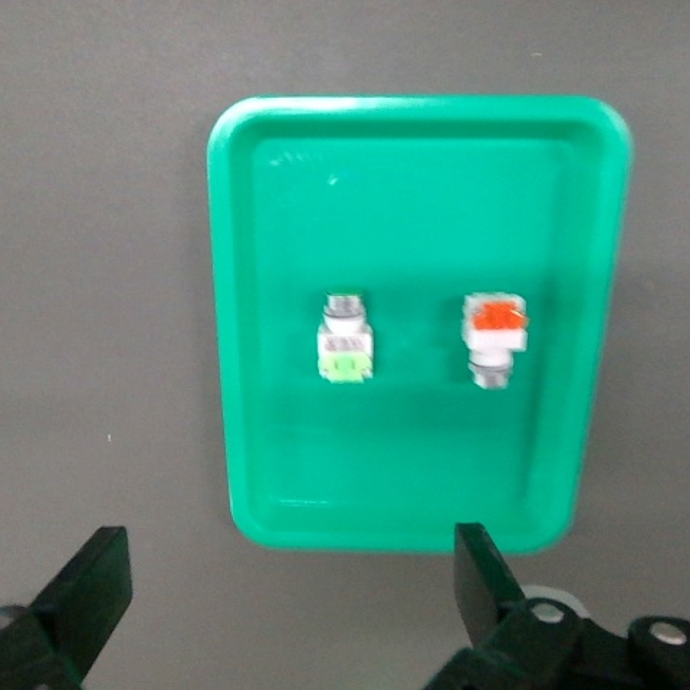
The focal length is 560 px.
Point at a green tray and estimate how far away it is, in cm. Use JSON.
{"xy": [419, 201], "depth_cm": 38.0}
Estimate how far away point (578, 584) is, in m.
0.48
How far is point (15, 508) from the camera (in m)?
0.47
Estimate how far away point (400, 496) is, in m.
0.46
